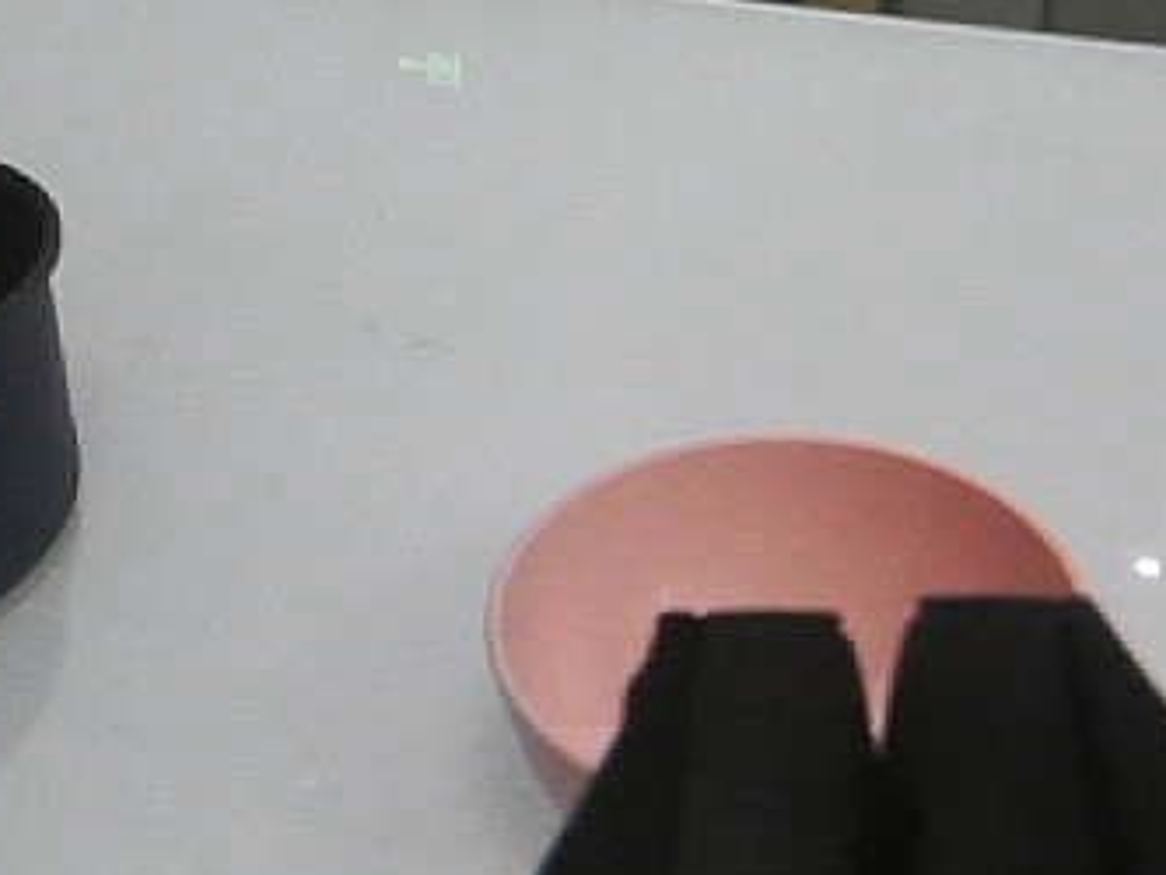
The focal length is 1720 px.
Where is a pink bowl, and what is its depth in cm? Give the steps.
Location: (842, 530)
Opposite edges: (491, 659), (1030, 520)
Apparent span = √((1030 - 491)² + (659 - 520)²) = 557 px
Real span ≈ 13.4 cm
Depth = focal length · real span / apparent span = 1720 · 13.4 / 557 = 41.4 cm
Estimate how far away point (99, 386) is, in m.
0.562
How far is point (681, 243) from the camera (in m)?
0.681
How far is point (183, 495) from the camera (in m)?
0.512
